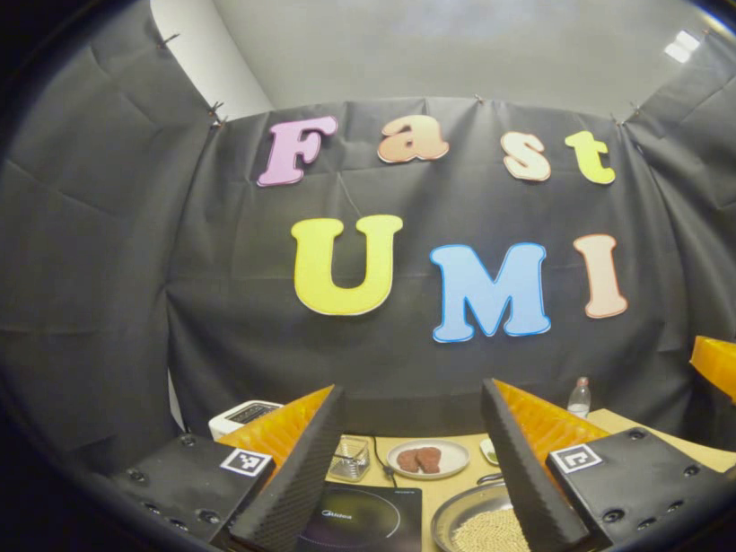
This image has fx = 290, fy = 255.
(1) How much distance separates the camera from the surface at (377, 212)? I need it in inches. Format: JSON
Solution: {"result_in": 37.0}
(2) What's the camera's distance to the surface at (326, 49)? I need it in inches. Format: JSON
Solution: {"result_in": 77.1}
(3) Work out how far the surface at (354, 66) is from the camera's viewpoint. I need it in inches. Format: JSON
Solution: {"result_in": 85.0}
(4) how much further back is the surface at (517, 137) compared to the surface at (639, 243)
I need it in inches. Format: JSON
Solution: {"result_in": 9.7}
